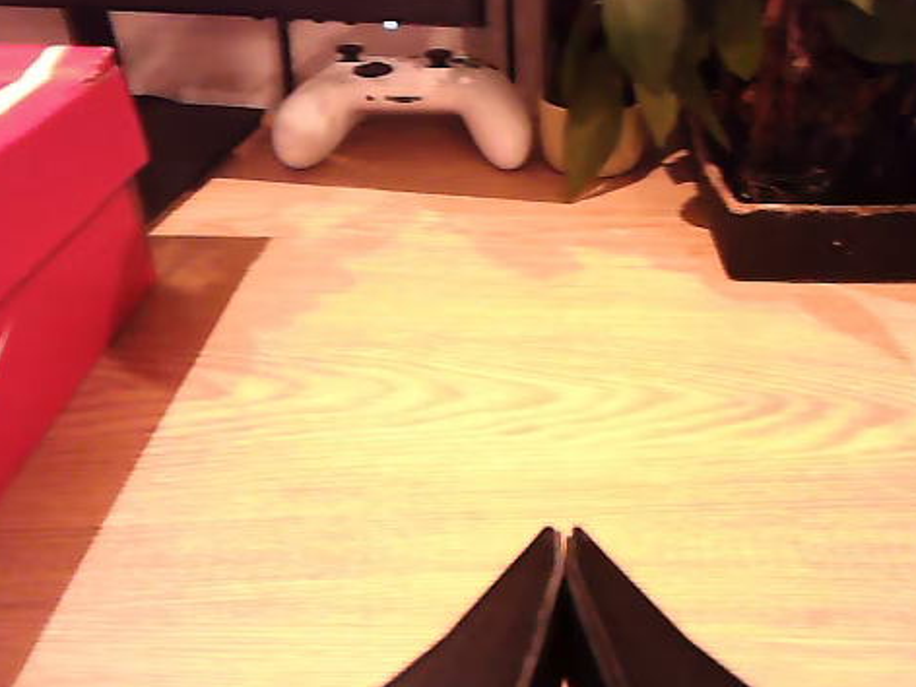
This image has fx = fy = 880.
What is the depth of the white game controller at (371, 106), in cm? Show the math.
Actual size ≈ 14.8 cm
Opposite edges: (280, 106), (523, 106)
Apparent size = 523 - 280 = 243 px
Distance = focal length × actual size / apparent size = 880 × 14.8 / 243 = 53.6 cm
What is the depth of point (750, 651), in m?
0.27
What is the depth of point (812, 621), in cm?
27.6
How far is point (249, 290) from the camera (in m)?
0.44
